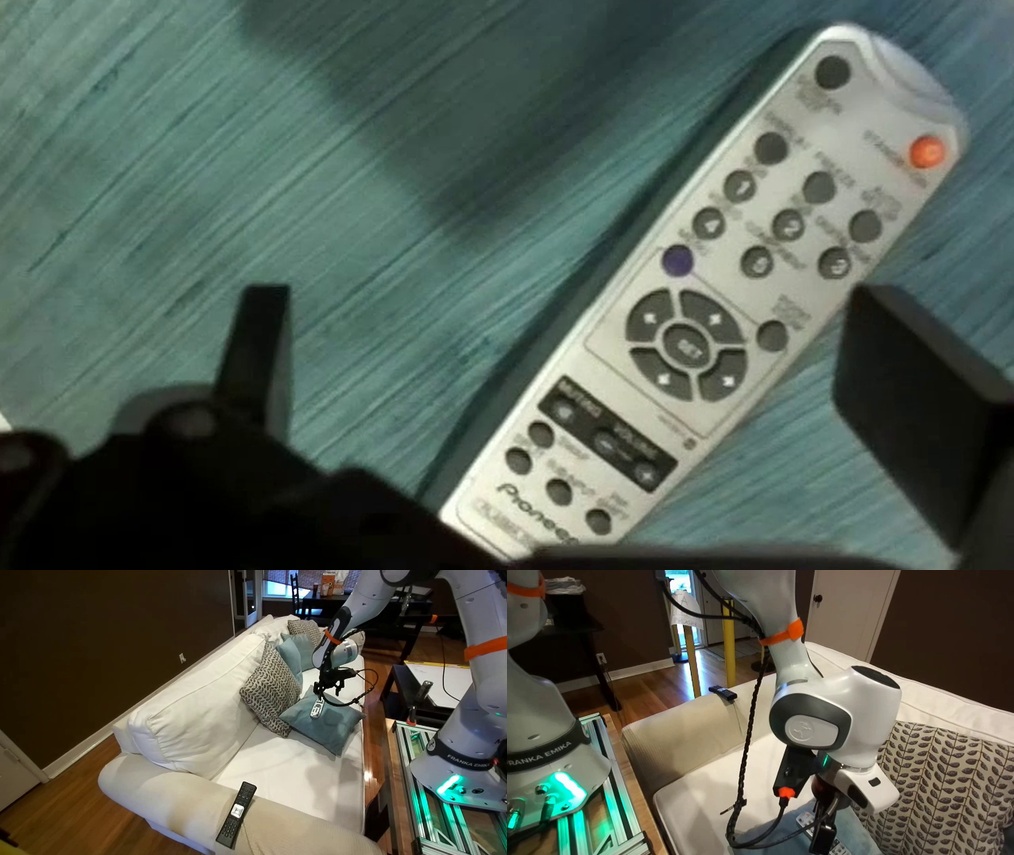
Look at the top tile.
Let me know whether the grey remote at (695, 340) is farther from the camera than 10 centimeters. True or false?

True.

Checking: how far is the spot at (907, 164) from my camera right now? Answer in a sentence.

It's roughly 24.2 centimeters from the lens.

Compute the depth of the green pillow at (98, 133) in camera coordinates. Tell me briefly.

About 24.6 centimeters from the camera.

